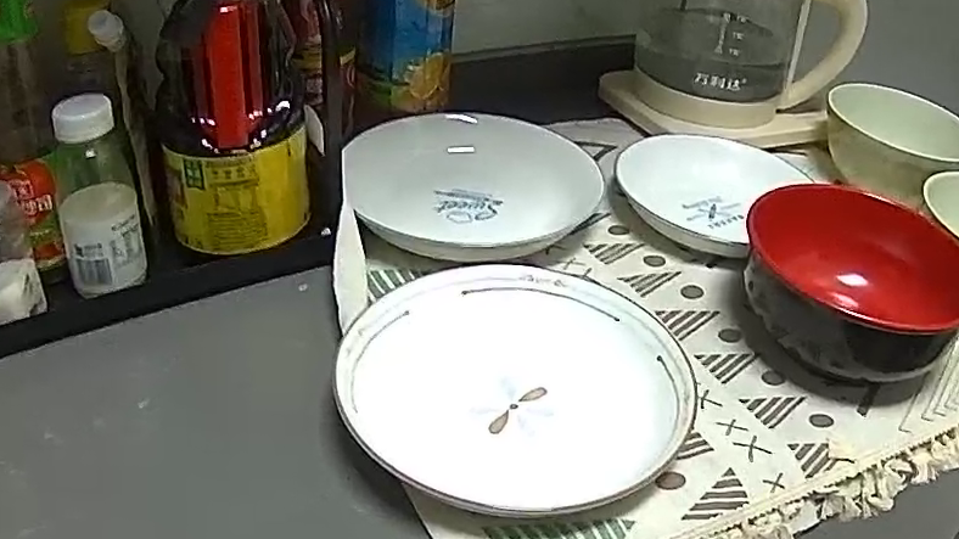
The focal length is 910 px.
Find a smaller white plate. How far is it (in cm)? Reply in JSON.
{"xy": [705, 192], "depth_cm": 74.2}
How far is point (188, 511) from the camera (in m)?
0.45
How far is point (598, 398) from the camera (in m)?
0.53
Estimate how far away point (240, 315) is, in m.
0.57
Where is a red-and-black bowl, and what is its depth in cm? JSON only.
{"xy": [863, 284], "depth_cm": 62.8}
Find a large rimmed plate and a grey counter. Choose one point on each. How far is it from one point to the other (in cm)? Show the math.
Large rimmed plate: pixel (517, 386), depth ≈ 53.5 cm
Grey counter: pixel (108, 501), depth ≈ 44.4 cm
Gap in the image plane ≈ 22.6 cm
Depth gap = 53.5 - 44.4 = 9.1 cm
Distance = √(gap in the image plane² + depth gap²) = √(22.6² + 9.1²) = 24.4 cm
